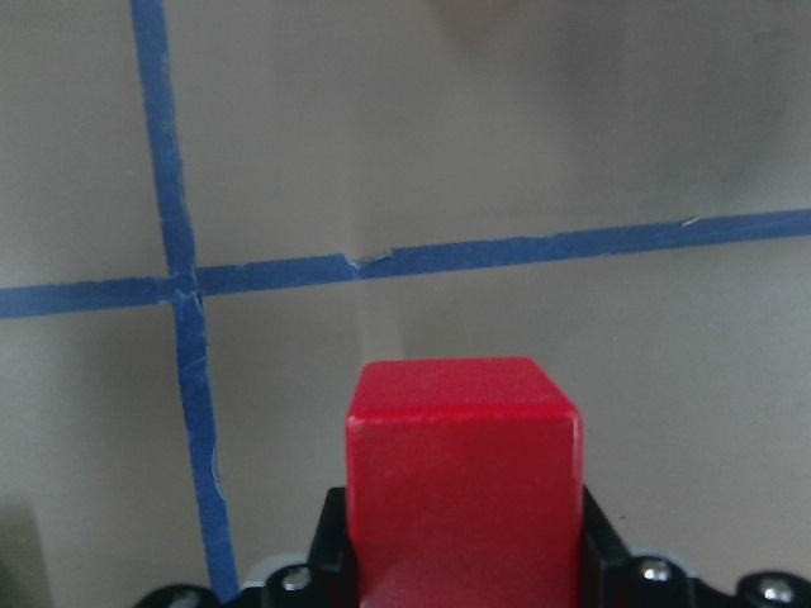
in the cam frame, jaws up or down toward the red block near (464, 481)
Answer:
up
